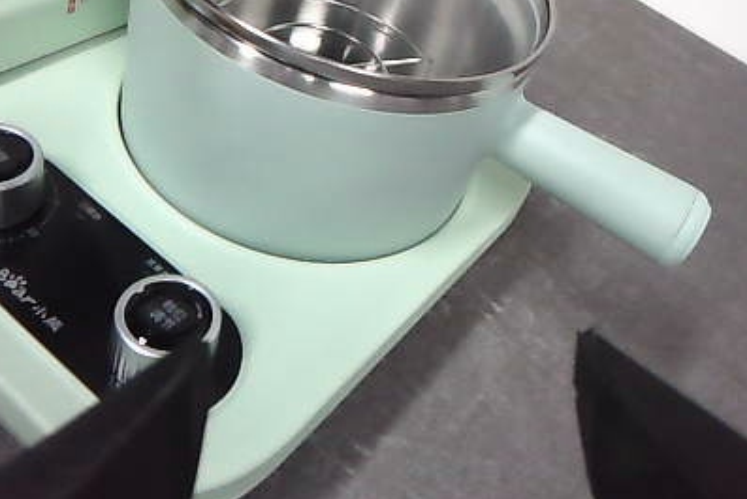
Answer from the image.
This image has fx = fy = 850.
[request] How far to the side of the end effector does the steamer @ (322, 87) lie? Tell me briefly.
[reply] 2.2 centimetres to the left.
[request] Tool tip moves 8 centimetres along its heading. Still short of the steamer @ (322, 87) afterwards?
[reply] Yes.
